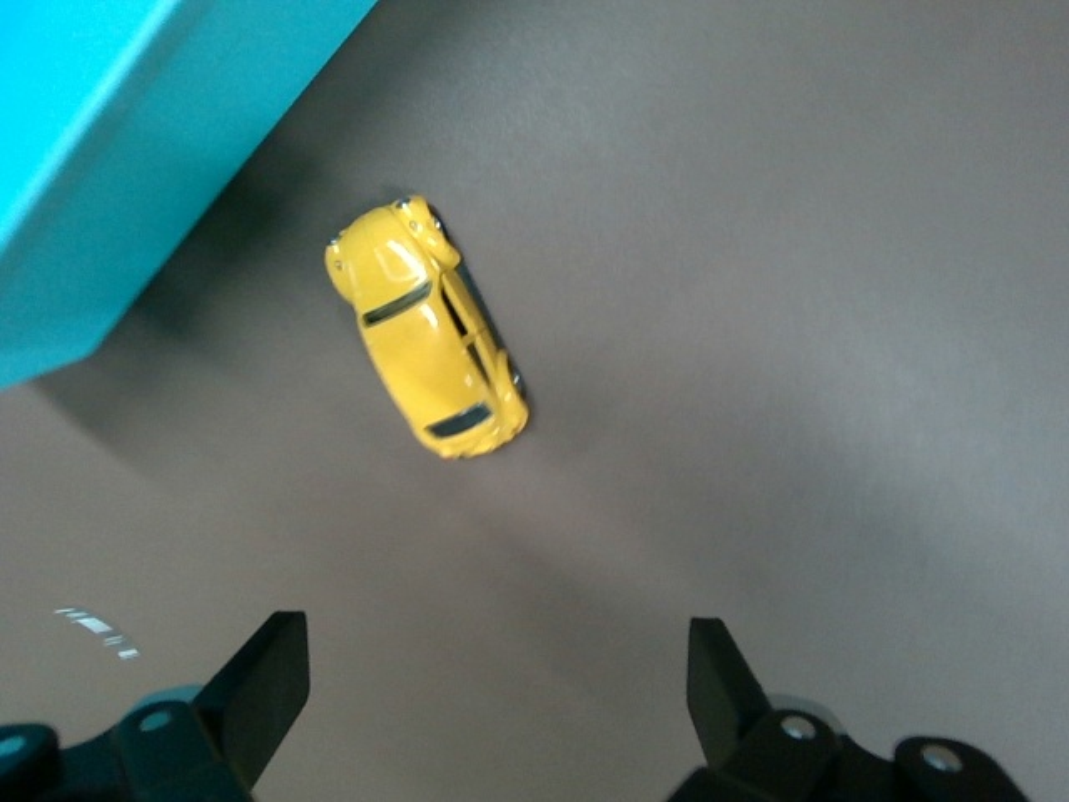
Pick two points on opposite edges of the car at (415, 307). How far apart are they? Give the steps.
Physical size ~ 10.5 cm
Opposite edges: (368, 212), (487, 451)
Size in pixels = sqrt((487 - 368)**2 + (451 - 212)**2) = 267 px
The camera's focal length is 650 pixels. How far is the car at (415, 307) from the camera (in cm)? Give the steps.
Depth = focal length * physical size / size in pixels = 650 * 10.5 / 267 = 25.6 cm
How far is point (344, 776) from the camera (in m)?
0.345
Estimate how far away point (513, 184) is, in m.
0.254
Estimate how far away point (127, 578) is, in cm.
32.3
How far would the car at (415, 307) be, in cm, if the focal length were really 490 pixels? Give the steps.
Depth = focal length * physical size / size in pixels = 490 * 10.5 / 267 = 19.3 cm
